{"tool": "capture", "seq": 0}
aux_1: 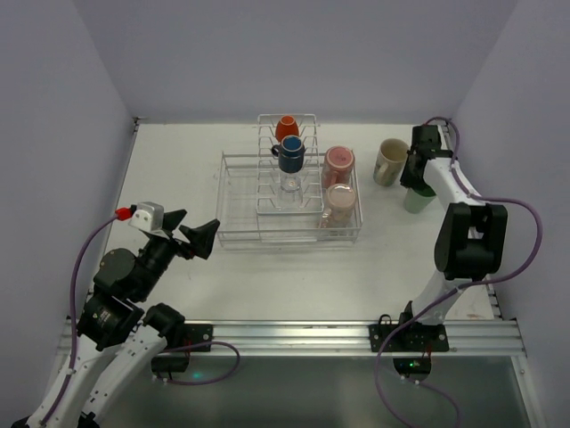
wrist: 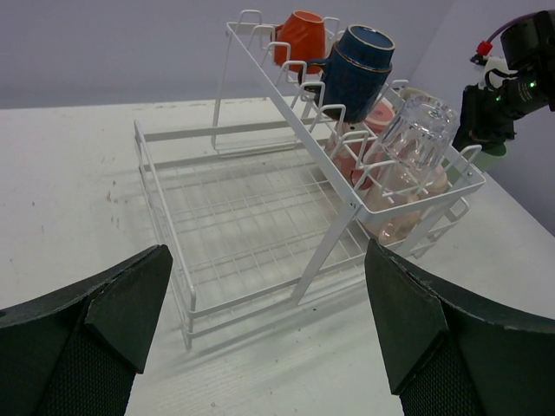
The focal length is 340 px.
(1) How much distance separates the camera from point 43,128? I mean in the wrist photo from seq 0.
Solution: 55.5 cm
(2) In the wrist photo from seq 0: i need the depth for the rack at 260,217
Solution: 54.6 cm
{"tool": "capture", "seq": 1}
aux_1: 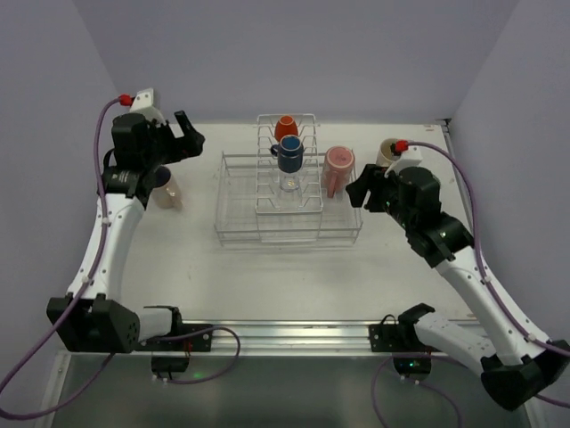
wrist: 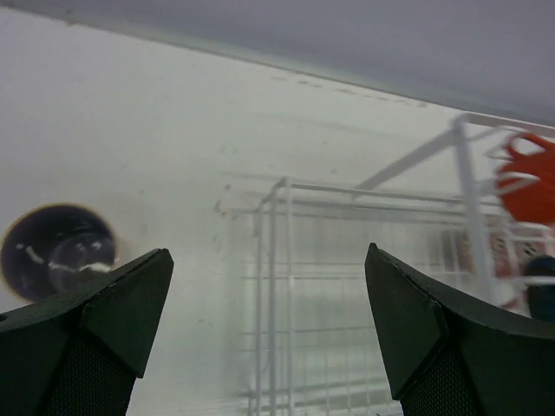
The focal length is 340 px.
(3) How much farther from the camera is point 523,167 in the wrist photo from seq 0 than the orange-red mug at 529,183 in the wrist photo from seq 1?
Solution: 51.8 cm
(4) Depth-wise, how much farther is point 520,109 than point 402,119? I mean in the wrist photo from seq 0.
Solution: 21.1 cm
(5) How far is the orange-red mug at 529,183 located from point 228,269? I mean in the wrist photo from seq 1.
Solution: 32.2 cm
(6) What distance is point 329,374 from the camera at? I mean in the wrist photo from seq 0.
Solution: 41.1 cm
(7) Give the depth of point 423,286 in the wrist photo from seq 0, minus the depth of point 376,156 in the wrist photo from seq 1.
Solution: -44.2 cm
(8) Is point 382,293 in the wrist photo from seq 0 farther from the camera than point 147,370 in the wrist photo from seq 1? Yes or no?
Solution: no
